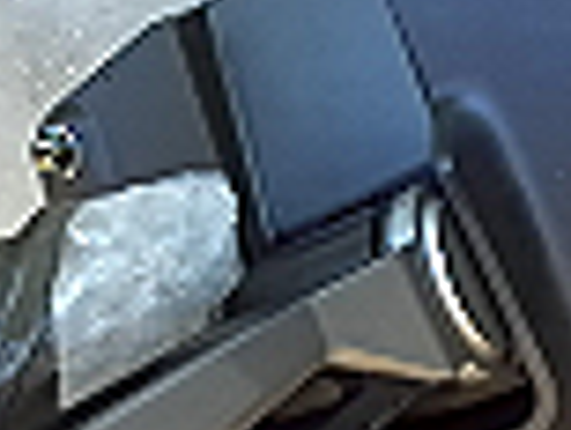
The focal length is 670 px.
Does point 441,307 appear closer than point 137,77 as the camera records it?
Yes

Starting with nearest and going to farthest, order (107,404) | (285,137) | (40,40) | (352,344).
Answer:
(107,404)
(352,344)
(285,137)
(40,40)

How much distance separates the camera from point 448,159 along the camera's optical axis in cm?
39.9

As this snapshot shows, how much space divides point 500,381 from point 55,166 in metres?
0.472

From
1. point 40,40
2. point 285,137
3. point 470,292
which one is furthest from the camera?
point 40,40

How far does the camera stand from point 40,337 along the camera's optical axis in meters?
0.336

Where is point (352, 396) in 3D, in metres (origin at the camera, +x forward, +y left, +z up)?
(0.325, -0.033, -0.087)

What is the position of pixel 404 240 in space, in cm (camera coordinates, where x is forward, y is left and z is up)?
(37.0, -6.6, -1.4)

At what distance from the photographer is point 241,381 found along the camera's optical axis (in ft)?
0.863

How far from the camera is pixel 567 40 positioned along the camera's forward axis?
1.251 feet

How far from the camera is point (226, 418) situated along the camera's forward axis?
251mm

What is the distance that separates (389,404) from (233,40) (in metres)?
0.391

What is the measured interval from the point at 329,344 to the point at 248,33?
1.209 feet

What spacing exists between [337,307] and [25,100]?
987 mm

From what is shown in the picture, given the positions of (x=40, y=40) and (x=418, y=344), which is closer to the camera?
(x=418, y=344)

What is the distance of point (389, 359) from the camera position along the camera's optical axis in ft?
1.088

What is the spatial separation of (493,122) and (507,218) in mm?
62

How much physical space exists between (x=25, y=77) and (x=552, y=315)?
1.005m

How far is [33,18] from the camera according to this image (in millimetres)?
1115

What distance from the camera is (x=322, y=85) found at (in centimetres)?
53.7

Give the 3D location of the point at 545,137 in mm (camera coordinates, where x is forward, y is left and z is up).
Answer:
(390, -157, 47)

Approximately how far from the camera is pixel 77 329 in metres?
0.340

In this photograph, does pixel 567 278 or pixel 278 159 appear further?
pixel 278 159
